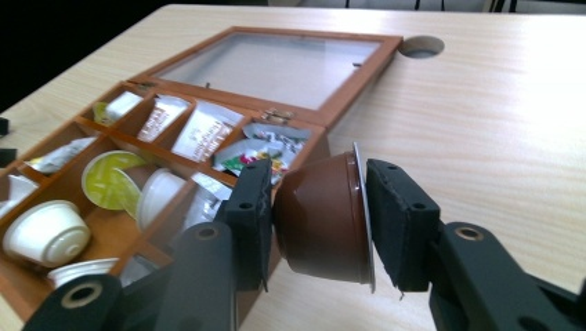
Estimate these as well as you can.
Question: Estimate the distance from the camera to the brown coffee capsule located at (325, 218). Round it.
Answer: Approx. 9 cm.

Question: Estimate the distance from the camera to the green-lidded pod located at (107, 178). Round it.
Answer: Approx. 26 cm.

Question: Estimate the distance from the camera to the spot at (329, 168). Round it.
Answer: Approx. 10 cm.

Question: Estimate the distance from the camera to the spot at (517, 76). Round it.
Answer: Approx. 28 cm.

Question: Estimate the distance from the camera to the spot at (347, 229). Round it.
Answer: Approx. 9 cm.

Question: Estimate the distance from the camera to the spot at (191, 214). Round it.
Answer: Approx. 21 cm.

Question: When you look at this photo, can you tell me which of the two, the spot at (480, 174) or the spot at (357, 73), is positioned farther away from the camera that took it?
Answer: The spot at (357, 73).

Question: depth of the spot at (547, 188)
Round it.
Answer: Approx. 20 cm.

